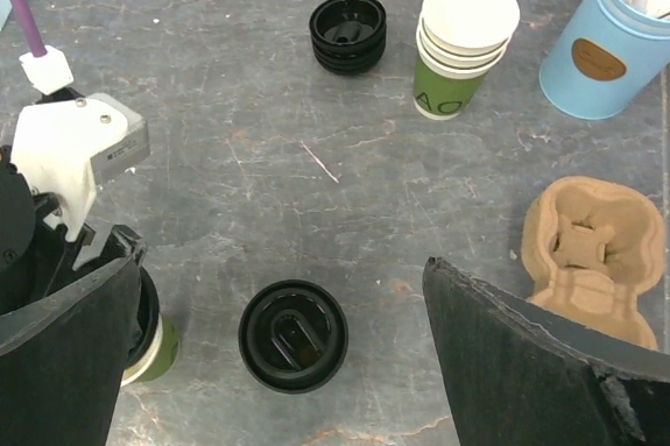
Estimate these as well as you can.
Input: For the green cup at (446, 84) to end up at the brown pulp cup carrier, does it shift right or left?
[A] left [B] right
Output: [B]
Input: Compared with the lid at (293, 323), is the green cup on the right or the left in the picture?
[A] left [B] right
Output: [B]
Input: Which way in the image, up or down, should the robot move the brown pulp cup carrier to put it at the lid?
[A] up [B] down
Output: [B]
Input: Measured from the green cup, is the brown pulp cup carrier up or down in the camera frame?
[A] up [B] down
Output: [B]
